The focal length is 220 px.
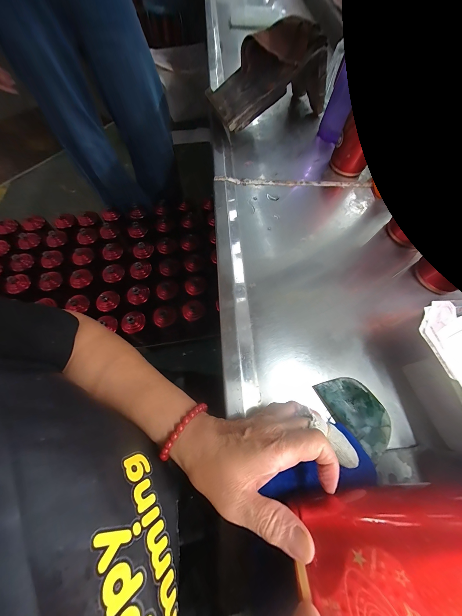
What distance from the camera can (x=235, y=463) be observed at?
0.17m

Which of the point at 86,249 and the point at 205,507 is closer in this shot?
the point at 205,507

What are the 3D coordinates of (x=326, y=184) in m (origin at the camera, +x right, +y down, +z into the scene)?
(0.203, -0.264, 0.474)

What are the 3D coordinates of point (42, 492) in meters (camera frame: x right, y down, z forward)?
(-0.104, 0.101, 0.122)

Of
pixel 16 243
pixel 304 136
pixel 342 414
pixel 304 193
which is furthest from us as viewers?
pixel 16 243

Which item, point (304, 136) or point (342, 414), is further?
point (304, 136)

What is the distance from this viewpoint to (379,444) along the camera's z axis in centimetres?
25.8

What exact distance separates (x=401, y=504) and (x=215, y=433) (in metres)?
0.15

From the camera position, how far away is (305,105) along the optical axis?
0.61 metres

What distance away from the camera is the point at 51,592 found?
105mm

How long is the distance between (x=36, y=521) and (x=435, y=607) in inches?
8.80

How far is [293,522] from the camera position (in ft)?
0.50

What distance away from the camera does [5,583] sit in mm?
96

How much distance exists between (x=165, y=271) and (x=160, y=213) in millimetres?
304

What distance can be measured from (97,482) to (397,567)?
19.4 centimetres

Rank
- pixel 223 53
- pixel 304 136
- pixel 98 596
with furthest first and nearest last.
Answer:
pixel 223 53 → pixel 304 136 → pixel 98 596

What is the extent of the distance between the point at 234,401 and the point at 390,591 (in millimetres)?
173

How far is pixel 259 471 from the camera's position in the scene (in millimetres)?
170

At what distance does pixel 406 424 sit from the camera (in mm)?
285

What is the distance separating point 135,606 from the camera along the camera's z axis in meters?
0.12

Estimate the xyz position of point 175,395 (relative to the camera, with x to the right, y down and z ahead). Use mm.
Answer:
(-57, 89, 227)
